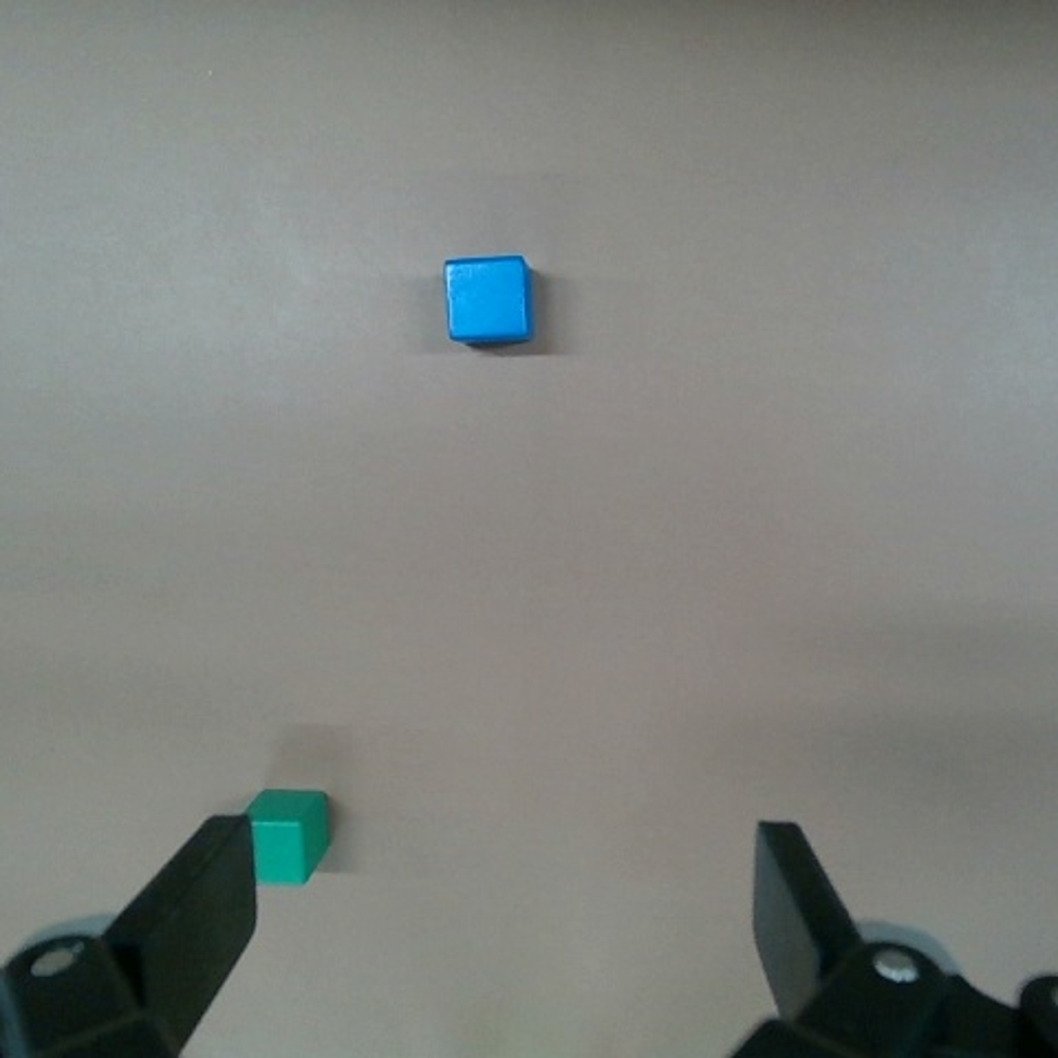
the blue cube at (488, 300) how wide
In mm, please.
56 mm
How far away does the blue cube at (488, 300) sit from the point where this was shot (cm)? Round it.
54 cm
